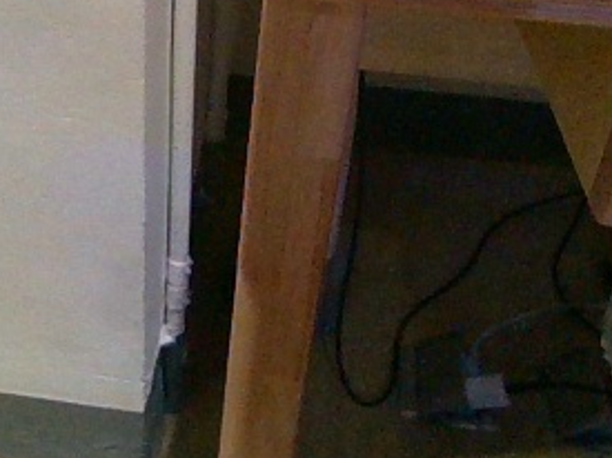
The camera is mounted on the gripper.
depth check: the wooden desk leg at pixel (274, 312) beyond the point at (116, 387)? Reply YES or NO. NO
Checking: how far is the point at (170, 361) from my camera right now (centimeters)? 101.3 cm from the camera.
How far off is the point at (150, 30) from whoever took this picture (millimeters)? 672 mm or so.
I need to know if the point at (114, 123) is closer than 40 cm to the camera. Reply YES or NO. NO
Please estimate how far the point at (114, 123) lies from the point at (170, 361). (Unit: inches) I'd say 14.9 in.
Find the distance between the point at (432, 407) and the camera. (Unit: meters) Roughly 1.146 m.
